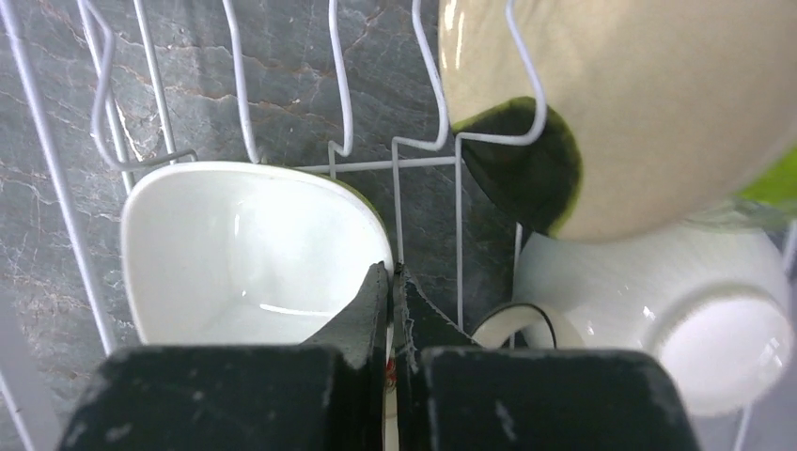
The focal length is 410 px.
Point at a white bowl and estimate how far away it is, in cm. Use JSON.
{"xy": [256, 240], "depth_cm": 18.2}
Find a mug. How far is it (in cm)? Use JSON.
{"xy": [676, 293], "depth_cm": 15.0}
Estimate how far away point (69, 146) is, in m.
0.20
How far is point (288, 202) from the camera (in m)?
0.17
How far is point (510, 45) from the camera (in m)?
0.17
